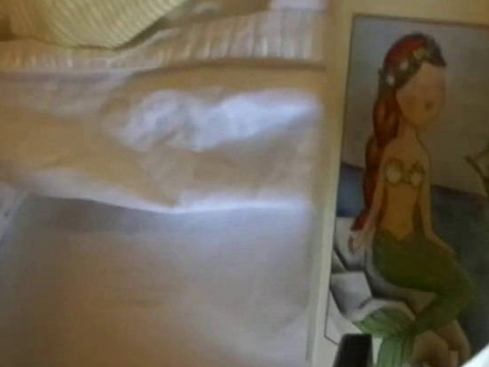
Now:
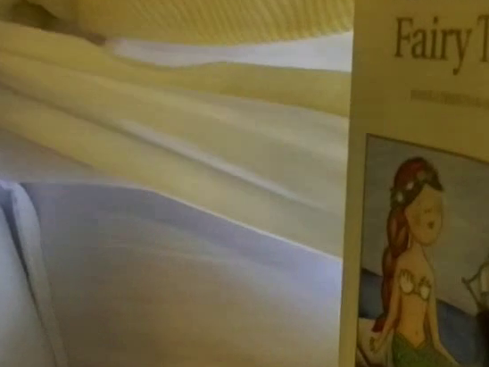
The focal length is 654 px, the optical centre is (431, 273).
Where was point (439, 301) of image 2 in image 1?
moved
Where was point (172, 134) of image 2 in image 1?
[66, 148]
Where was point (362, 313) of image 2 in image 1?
moved
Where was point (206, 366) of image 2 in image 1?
out of view
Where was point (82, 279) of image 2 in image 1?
[16, 348]
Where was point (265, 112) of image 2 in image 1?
[142, 105]
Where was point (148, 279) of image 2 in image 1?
[60, 339]
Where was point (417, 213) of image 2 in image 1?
moved
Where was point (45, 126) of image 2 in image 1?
out of view
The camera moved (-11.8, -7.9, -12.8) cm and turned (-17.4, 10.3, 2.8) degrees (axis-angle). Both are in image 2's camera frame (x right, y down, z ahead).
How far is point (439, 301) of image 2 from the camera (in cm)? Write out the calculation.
In image 1: it moved, so can't triangulate
Estimated depth: about 18.3 cm
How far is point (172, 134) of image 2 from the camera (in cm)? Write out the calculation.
In image 1: (66, 148)
Lens distortion: small
With the camera's turn undone = (66, 148) rotated by (17.4, -10.3, -2.8) degrees = (-181, -87)
Disparity in x = -181 - 172 = -353 px
Pixels from centre = -181 - 431 = -612 px
Depth = (focal length * move right - pixels from centre * move ahead) / disparity = (654 * (-11.8) - (-612) * (-12.8)) / (-353) = (-7717.2 - 7833.6) / (-353) = -15550.8 / (-353) = 44.1 cm
